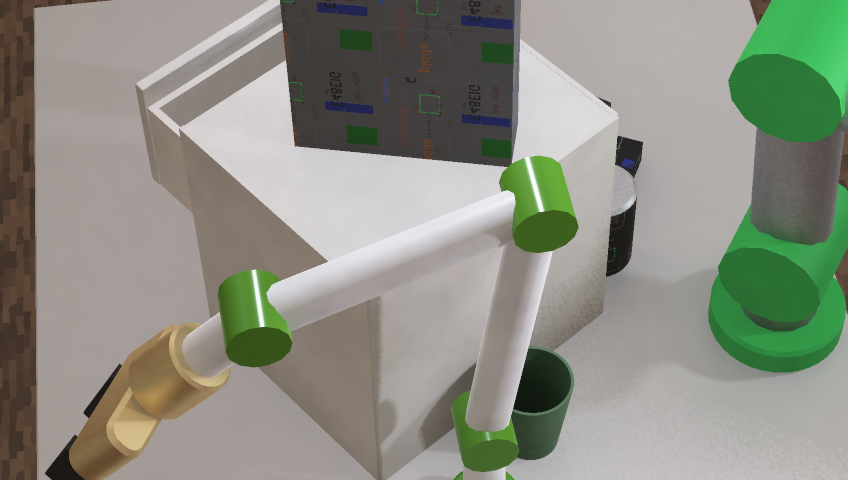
Depth of the cup located at x=541, y=395 from the viewer (feet)? Just the number.

7

Distance of the spot at pixel x=413, y=296 from the lens (feet)? Just the number.

6

From where this photo was taken, how far away is the spot at pixel x=821, y=222 (feet)? Just the number.

7

How far does the spot at pixel x=407, y=439 lie from the point of view of this shot (feet)? Just the number.

7

How far is the spot at pixel x=212, y=211 from where the picture was taken (feet)? Just the number.

7

So how far away from us is the spot at pixel x=480, y=115 in this picture (feet)? Just the number.

6

